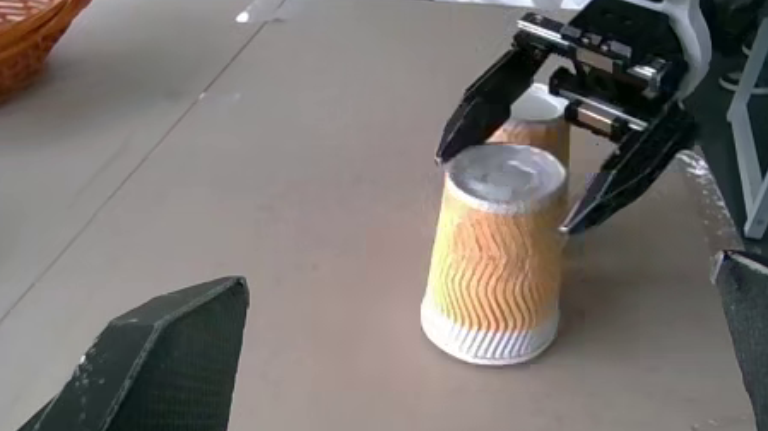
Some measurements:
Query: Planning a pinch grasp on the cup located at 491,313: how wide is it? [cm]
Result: 5.7 cm
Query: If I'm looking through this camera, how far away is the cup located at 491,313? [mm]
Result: 302 mm
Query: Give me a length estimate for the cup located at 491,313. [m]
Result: 0.102 m
